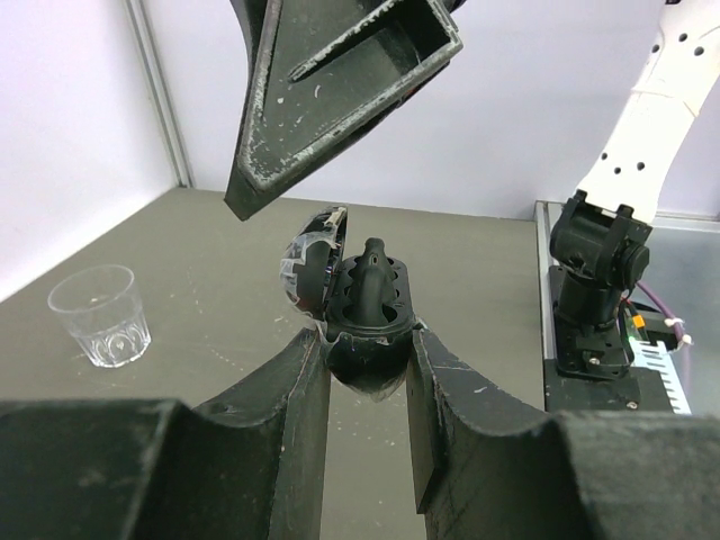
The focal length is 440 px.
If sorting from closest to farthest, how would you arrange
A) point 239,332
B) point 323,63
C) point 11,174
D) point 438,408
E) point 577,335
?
point 438,408
point 323,63
point 577,335
point 239,332
point 11,174

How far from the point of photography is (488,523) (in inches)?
1.94

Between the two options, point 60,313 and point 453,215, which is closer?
point 60,313

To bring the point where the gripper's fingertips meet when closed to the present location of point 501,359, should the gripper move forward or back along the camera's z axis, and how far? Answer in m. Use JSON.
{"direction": "forward", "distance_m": 0.329}

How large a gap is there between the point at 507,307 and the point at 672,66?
0.295 meters

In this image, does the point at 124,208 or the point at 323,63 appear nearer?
the point at 323,63

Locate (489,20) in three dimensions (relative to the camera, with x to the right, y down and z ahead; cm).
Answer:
(18.2, -36.7, 64.0)

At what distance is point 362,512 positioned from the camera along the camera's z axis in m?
0.348

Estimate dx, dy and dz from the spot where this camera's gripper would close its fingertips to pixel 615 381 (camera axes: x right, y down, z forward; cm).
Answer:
(25.1, 9.3, 28.9)

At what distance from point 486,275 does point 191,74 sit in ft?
2.136

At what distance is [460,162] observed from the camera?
0.771 m

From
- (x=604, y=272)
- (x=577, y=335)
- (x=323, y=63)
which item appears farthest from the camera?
(x=577, y=335)

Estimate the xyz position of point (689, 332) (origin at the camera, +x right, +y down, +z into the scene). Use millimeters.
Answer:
(369, 71, 496)

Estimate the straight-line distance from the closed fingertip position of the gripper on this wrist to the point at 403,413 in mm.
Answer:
302

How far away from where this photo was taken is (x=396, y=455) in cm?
38.9

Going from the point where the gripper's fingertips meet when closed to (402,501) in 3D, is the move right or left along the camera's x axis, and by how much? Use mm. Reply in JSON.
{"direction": "right", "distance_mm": 29}

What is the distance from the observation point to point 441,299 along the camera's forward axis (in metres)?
0.566

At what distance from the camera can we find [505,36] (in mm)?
647

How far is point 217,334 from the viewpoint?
0.528m

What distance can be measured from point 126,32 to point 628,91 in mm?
839

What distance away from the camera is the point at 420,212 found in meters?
0.773

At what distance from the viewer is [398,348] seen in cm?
11.5

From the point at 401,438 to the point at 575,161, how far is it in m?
0.561

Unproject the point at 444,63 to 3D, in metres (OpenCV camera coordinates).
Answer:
(0.026, -0.068, 0.143)

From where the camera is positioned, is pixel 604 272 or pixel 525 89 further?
pixel 525 89

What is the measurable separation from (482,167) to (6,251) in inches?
29.37

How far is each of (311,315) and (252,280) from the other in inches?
20.67
